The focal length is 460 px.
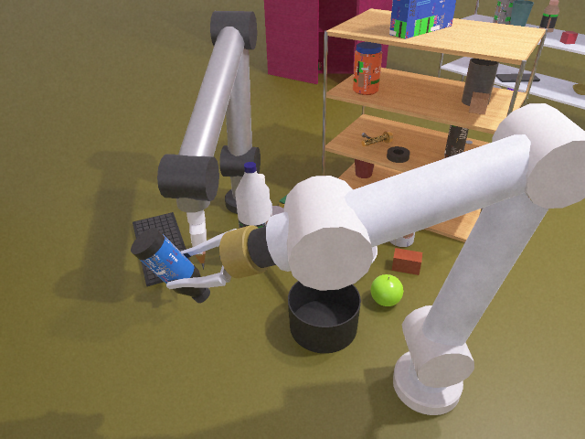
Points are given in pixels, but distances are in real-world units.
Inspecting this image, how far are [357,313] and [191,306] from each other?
17.07 inches

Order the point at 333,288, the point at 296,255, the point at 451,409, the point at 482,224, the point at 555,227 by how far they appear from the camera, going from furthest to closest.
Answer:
the point at 555,227
the point at 451,409
the point at 482,224
the point at 333,288
the point at 296,255

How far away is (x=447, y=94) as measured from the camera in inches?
52.73

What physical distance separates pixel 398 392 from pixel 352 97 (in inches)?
31.76

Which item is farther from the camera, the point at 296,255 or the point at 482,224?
the point at 482,224

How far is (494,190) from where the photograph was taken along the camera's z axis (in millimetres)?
619

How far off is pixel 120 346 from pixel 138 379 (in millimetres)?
113

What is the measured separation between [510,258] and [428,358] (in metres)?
0.247

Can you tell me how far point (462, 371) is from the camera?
2.868 feet

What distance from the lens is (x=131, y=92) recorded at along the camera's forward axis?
2371mm

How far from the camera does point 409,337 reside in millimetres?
916

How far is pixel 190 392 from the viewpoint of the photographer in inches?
39.17

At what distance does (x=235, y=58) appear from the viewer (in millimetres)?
1197

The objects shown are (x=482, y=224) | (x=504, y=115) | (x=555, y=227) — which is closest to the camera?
(x=482, y=224)

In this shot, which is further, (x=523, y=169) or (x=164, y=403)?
(x=164, y=403)

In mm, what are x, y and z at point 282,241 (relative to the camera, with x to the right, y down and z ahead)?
(-13, 30, 613)

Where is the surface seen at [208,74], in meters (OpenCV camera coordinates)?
(-0.208, -0.360, 1.149)

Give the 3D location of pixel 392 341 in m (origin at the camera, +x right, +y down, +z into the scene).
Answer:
(0.236, 0.288, 1.091)

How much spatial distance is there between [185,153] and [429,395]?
0.724 meters

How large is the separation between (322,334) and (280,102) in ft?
4.784

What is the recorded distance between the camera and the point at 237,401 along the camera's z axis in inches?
38.46

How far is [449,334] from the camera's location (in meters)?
0.838
